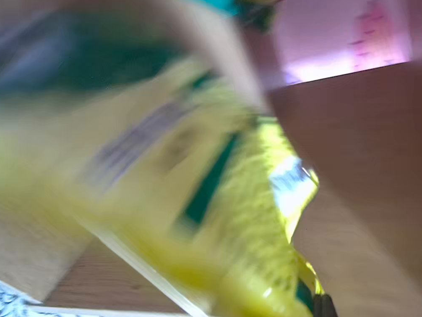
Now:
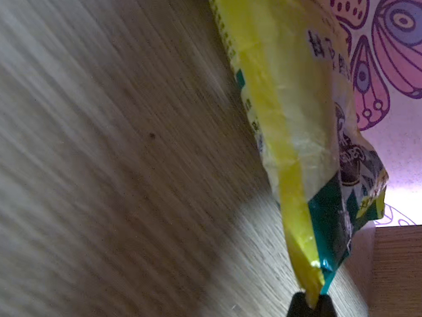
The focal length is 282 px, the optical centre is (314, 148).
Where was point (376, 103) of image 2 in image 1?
out of view
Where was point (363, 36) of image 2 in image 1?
out of view
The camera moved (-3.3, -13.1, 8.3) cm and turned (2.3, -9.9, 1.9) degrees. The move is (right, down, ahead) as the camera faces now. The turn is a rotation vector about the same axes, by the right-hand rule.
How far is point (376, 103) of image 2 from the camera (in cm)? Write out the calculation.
In image 1: out of view, so can't triangulate
Depth ≈ 23.9 cm
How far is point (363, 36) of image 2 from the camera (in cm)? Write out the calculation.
In image 1: out of view, so can't triangulate
Depth ≈ 21.4 cm
